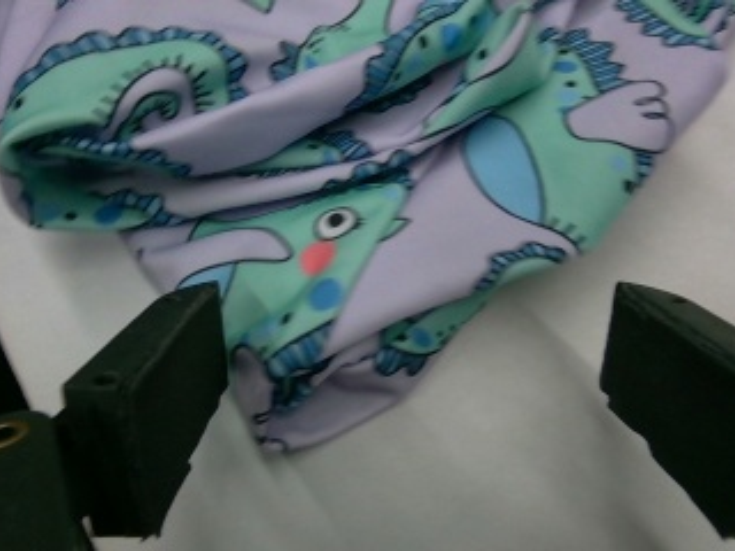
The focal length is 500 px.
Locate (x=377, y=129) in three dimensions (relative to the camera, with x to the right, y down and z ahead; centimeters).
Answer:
(0.3, -3.7, 12.6)

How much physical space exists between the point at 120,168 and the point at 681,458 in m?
0.131

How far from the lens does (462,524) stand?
10.0 centimetres

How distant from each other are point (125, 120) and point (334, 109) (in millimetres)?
48

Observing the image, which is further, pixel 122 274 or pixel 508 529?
pixel 122 274

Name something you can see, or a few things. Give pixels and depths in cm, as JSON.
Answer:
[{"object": "cloth", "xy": [343, 265], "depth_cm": 11.3}]

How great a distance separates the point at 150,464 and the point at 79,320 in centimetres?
7.3

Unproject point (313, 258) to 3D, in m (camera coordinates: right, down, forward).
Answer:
(-0.013, -0.004, 0.117)

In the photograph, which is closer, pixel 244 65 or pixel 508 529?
pixel 508 529

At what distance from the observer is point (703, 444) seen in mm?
69

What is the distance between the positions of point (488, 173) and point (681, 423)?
0.210 feet

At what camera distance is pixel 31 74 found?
11.5 cm

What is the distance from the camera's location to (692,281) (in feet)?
0.396

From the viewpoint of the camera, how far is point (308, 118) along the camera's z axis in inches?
4.72

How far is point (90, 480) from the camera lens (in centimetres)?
6.5

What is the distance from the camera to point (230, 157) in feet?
0.394

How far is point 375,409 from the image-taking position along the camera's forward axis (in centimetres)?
11.2
